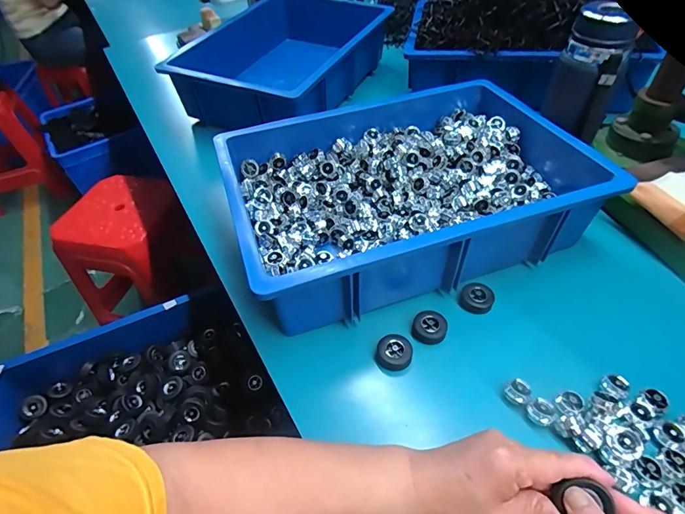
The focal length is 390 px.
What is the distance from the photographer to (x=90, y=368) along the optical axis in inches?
26.68

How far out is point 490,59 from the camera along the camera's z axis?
0.76 meters

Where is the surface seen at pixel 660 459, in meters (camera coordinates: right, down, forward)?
(0.277, 0.176, 0.342)

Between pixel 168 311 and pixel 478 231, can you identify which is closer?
pixel 478 231

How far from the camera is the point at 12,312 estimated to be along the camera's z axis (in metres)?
1.74

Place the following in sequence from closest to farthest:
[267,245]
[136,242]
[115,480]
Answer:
[115,480] < [267,245] < [136,242]

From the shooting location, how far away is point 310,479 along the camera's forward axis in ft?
0.99

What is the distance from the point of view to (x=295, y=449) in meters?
0.32

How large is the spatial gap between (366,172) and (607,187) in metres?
0.32

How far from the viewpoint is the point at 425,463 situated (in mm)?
313

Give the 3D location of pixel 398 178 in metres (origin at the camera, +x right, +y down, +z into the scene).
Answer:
(0.085, -0.118, 0.592)

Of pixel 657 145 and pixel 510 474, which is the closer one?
pixel 510 474

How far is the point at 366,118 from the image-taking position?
65.0cm

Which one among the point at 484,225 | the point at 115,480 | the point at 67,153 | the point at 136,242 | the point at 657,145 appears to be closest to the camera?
the point at 115,480

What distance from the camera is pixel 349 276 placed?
384 millimetres

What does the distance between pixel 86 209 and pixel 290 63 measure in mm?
758

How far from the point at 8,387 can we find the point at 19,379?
19 millimetres

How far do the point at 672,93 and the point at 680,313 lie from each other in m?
0.32

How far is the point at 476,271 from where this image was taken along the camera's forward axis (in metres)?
0.49

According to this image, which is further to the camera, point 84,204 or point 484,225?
point 84,204

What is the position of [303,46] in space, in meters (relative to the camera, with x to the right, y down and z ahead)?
(-0.120, -0.638, 1.192)

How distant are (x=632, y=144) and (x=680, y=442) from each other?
1.517 feet

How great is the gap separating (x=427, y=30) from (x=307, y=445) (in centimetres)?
83.5
